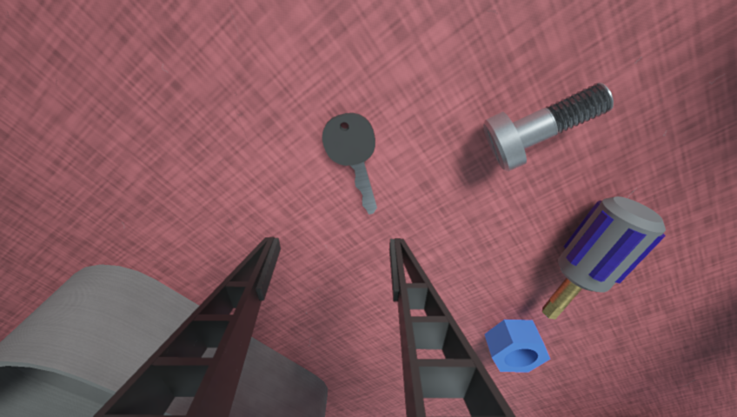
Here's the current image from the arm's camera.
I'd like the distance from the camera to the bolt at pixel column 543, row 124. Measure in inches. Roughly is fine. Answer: 5 inches
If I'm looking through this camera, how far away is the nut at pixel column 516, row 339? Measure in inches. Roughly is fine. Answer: 8 inches
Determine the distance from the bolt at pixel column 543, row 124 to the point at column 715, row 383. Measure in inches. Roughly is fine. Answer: 11 inches
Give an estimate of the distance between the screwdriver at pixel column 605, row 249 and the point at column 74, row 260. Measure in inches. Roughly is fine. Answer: 11 inches
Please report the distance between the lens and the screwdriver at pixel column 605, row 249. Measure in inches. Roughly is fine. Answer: 6 inches
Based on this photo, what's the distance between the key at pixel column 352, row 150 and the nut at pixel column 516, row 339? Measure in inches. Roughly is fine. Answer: 6 inches
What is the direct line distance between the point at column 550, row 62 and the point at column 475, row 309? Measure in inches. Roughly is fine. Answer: 6 inches
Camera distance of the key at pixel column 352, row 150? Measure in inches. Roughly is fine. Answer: 5 inches
